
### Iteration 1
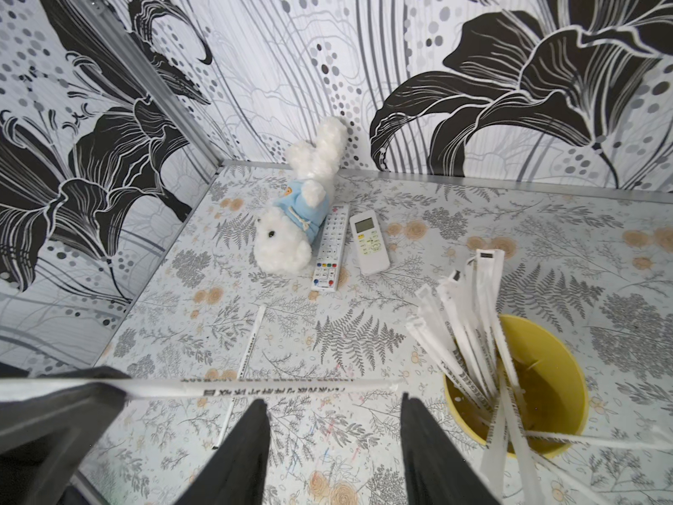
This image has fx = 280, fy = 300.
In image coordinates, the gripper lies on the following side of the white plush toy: right.
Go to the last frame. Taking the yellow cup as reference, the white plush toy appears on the left side in the photo.
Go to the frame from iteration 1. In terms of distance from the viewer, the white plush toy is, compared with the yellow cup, farther.

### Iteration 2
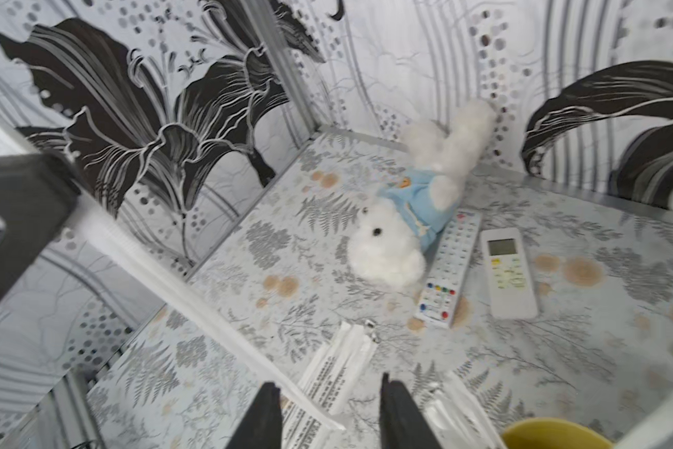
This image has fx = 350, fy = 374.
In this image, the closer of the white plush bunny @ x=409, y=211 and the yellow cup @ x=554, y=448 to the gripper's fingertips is the yellow cup.
